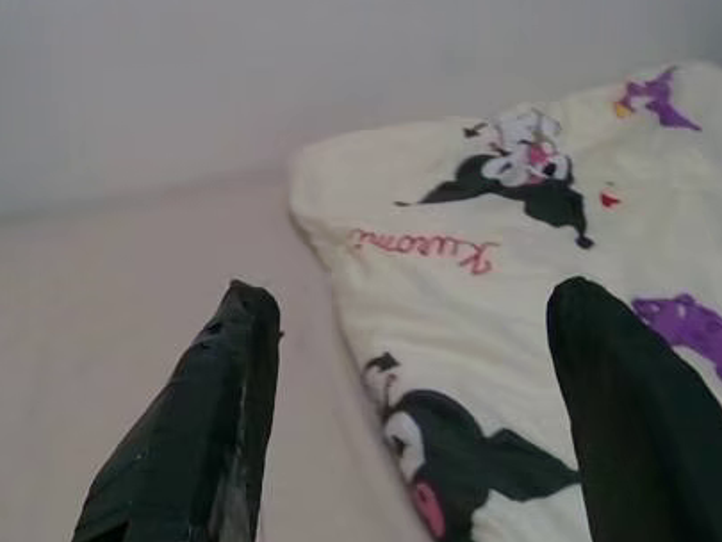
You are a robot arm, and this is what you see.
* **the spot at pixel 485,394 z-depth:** 57.7 cm.
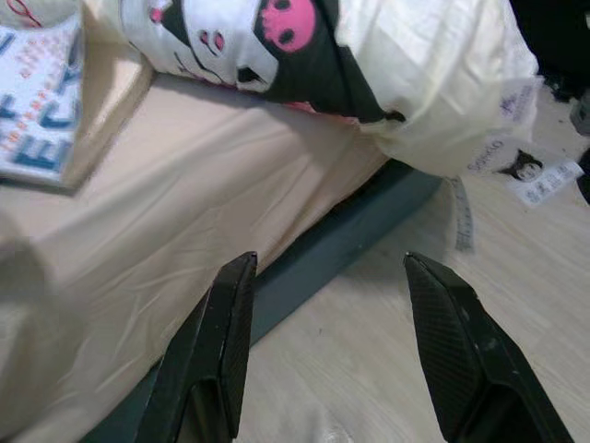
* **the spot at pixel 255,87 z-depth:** 29.7 cm.
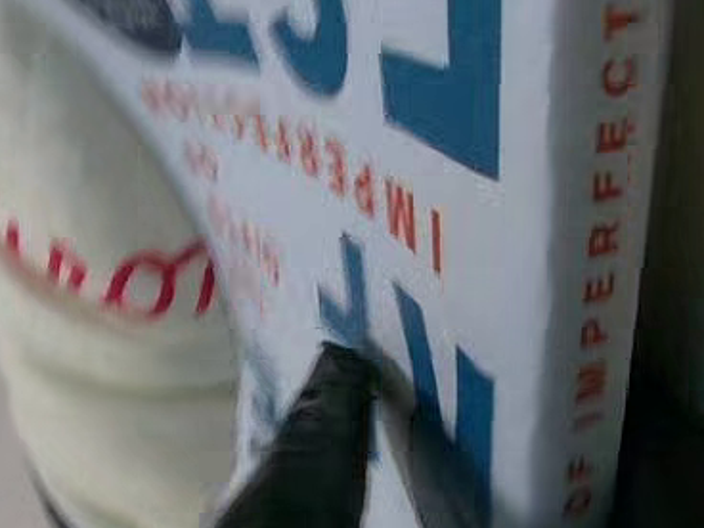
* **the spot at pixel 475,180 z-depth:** 6.7 cm.
